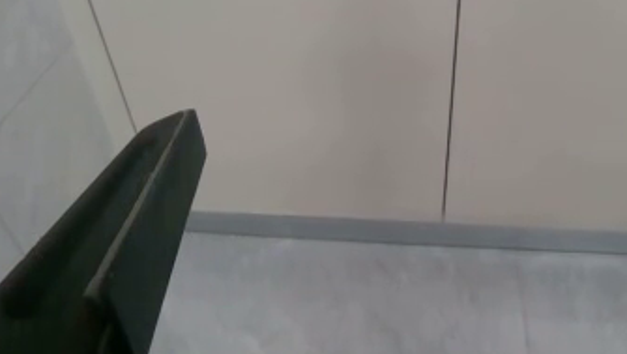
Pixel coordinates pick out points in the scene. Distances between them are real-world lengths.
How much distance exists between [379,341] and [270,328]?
161 millimetres

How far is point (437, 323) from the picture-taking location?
2.952 ft

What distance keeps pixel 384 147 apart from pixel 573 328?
0.386 m

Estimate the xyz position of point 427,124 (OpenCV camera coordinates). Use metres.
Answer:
(0.145, -0.068, 0.772)

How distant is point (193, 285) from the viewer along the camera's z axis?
3.271 feet

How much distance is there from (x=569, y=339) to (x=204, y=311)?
53.8 centimetres

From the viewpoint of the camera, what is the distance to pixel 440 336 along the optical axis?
2.898 ft

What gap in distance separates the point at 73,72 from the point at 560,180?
2.069ft

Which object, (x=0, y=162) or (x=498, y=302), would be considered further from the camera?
(x=498, y=302)

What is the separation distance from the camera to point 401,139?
0.796m

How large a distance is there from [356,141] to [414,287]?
28.0 cm

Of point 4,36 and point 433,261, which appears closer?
point 4,36

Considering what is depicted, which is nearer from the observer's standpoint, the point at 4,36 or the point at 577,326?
the point at 4,36

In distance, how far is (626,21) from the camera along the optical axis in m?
0.624

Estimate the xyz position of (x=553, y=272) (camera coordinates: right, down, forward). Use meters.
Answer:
(0.376, 0.150, 0.939)

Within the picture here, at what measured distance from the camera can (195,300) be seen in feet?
3.200

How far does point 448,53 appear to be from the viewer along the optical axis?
693mm

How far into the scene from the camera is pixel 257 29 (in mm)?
709

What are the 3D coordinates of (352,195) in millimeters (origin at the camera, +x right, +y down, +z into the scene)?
(57, 25, 884)

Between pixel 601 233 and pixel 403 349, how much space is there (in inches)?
13.65

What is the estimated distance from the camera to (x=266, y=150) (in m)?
0.842
